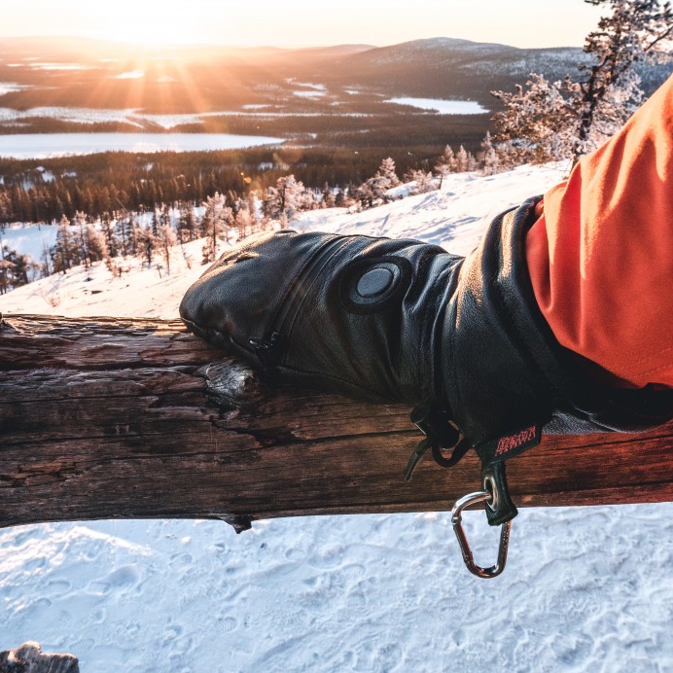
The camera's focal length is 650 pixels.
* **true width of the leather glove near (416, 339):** 16 centimeters
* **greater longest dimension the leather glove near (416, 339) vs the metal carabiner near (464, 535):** The leather glove
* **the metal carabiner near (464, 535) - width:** 3 centimeters
